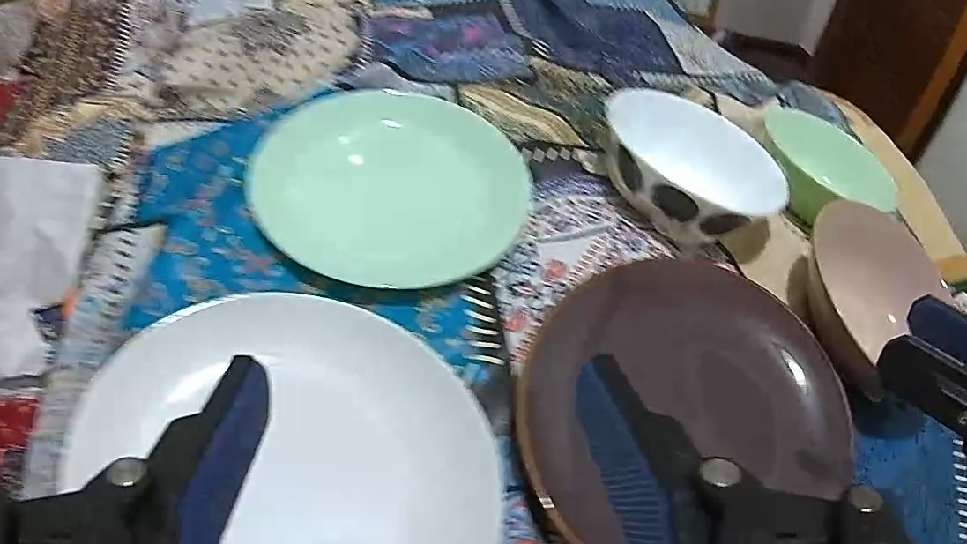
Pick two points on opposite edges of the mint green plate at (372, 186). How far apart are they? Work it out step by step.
Real size ≈ 18.4 cm
Edges: (247, 190), (530, 190)
Apparent size = 530 − 247 = 283 px
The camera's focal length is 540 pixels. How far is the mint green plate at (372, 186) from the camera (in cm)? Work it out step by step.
Distance = focal length × real size ÷ apparent size = 540 × 18.4 ÷ 283 = 35.1 cm
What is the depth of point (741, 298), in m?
0.28
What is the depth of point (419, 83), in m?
0.47
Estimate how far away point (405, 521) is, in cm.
21.2
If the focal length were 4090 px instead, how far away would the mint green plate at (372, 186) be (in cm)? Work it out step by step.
Distance = focal length × real size ÷ apparent size = 4090 × 18.4 ÷ 283 = 265.9 cm
